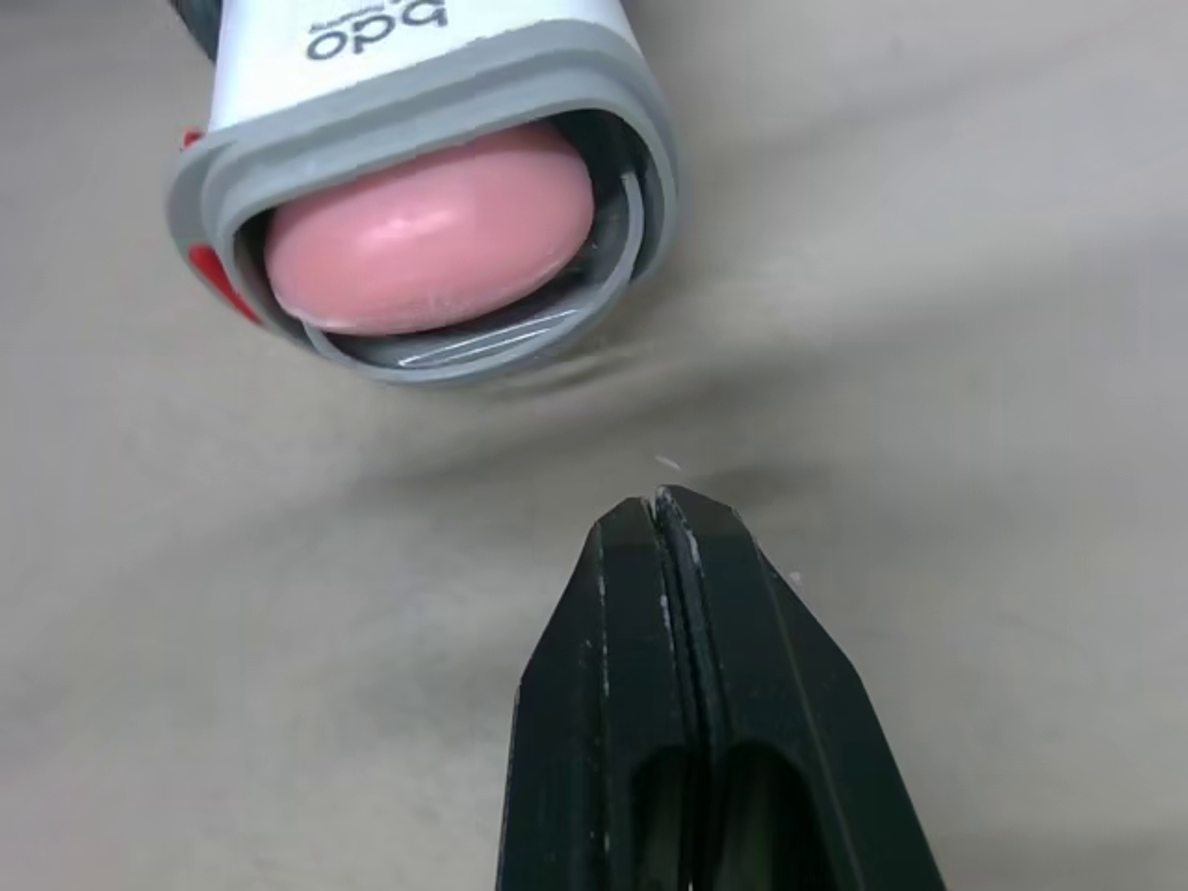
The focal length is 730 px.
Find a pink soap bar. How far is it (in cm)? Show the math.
Location: (431, 232)
Edge pixels: (276, 295), (591, 190)
Span in the image = sqrt((591 - 276)**2 + (295 - 190)**2) = 332 px
Actual span ~ 4.8 cm
Depth = focal length * actual span / span in the image = 730 * 4.8 / 332 = 10.6 cm
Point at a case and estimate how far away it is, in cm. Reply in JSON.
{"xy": [418, 114], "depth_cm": 9.6}
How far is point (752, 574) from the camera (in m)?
0.071
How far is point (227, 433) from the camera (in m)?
0.140
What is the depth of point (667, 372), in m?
0.132
